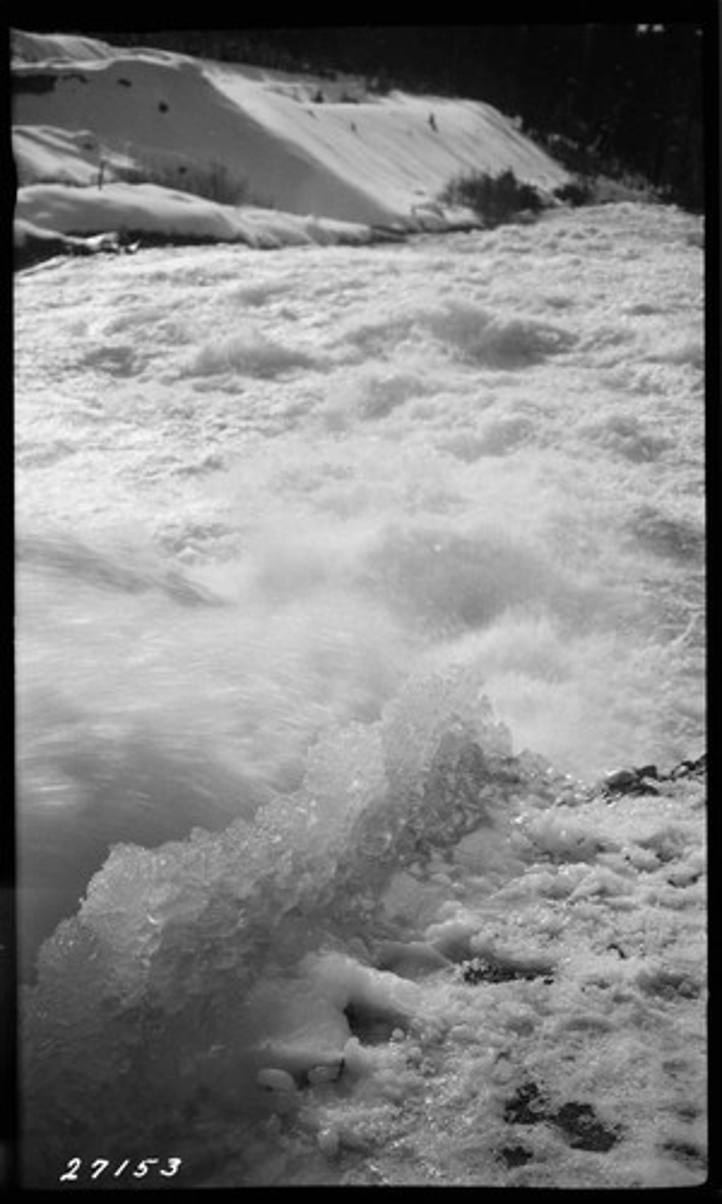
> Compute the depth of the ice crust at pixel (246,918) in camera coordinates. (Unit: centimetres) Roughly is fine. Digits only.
319
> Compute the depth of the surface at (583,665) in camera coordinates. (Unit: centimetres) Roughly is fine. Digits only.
382
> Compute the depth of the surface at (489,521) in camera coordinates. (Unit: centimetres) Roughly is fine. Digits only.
399
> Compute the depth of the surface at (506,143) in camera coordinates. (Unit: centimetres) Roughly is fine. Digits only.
357
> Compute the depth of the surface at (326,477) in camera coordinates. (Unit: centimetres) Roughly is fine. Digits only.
381
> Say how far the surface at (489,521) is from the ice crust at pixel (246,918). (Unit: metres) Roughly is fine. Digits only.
1.35
